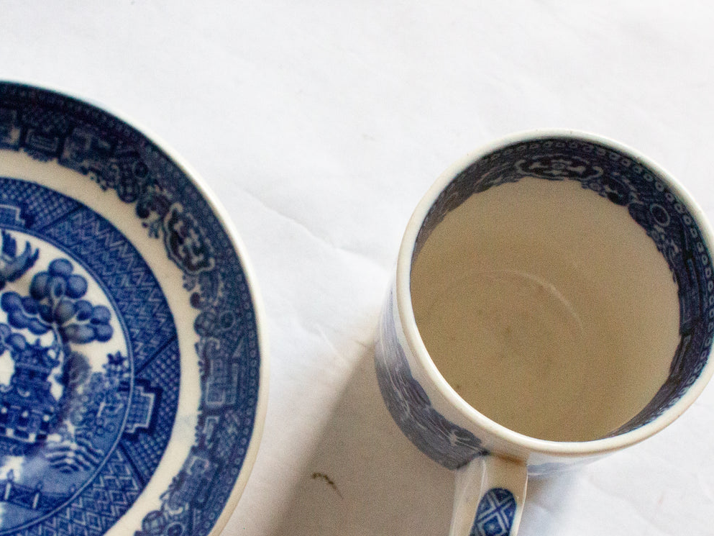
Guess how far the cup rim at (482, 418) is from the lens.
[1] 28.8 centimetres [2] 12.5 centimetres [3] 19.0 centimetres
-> [3] 19.0 centimetres
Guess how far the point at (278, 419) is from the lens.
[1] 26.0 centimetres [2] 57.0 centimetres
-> [1] 26.0 centimetres
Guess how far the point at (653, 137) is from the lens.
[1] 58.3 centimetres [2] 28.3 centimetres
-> [2] 28.3 centimetres
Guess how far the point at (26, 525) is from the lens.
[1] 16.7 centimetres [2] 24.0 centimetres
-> [2] 24.0 centimetres
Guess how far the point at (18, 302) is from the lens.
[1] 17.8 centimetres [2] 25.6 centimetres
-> [2] 25.6 centimetres
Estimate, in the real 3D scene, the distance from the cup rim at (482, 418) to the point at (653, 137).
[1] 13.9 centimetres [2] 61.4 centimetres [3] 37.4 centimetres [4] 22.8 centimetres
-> [1] 13.9 centimetres
